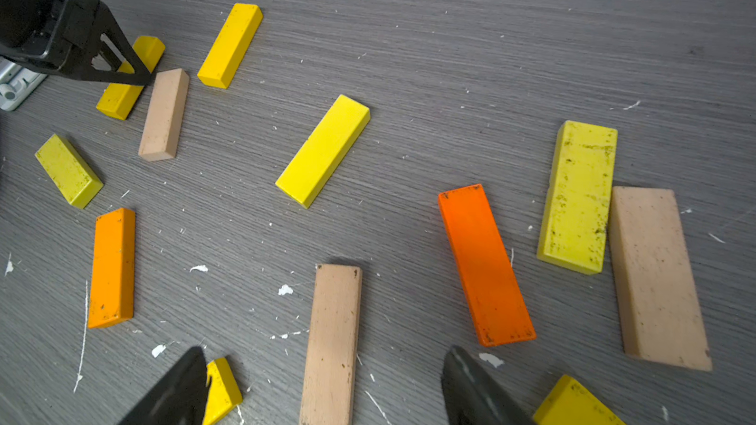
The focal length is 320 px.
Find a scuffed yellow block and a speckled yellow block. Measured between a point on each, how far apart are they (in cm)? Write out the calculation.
Scuffed yellow block: at (76, 181), depth ≈ 30.9 cm
Speckled yellow block: at (120, 94), depth ≈ 33.3 cm
Gap in the image plane ≈ 8.9 cm
Depth gap = 33.3 - 30.9 = 2.4 cm
Distance = sqrt(gap in the image plane^2 + depth gap^2) = sqrt(8.9^2 + 2.4^2) = 9.2 cm
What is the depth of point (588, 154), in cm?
20.0
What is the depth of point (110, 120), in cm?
34.9
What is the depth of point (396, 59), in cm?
28.1
